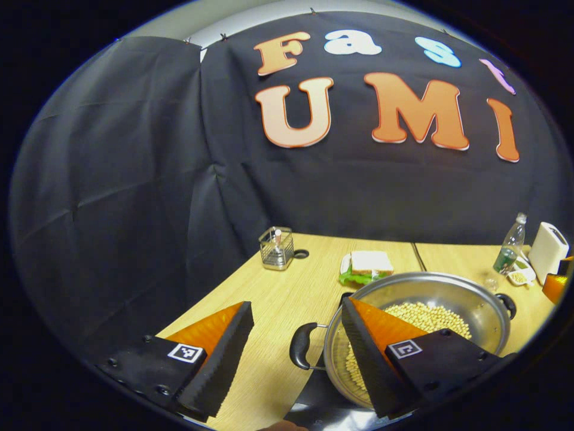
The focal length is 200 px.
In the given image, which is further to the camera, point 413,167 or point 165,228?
point 165,228

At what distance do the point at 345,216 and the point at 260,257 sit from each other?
13.86 inches

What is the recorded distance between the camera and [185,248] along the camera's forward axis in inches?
26.65

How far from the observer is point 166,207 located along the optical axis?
0.612 metres

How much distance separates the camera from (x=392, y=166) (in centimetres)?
55.4

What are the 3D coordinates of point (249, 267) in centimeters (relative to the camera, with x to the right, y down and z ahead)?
(-10.7, 16.7, 52.0)

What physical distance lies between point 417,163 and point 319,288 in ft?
1.783

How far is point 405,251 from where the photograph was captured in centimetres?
48.8

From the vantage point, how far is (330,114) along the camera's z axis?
57.7 centimetres

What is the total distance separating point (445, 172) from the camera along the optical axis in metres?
0.473

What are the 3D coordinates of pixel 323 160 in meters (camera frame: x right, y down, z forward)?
(0.129, -0.223, 0.652)

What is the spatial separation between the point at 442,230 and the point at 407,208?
0.610ft

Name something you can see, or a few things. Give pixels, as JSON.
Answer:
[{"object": "steel pot", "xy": [445, 292]}, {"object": "black induction cooktop", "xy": [317, 392]}]

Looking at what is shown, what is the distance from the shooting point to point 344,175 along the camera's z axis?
63.7cm

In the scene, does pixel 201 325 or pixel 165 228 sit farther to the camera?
pixel 165 228

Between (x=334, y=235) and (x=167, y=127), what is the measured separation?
2.775 feet

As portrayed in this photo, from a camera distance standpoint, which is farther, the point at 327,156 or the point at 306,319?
the point at 327,156

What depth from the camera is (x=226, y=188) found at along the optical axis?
0.871m
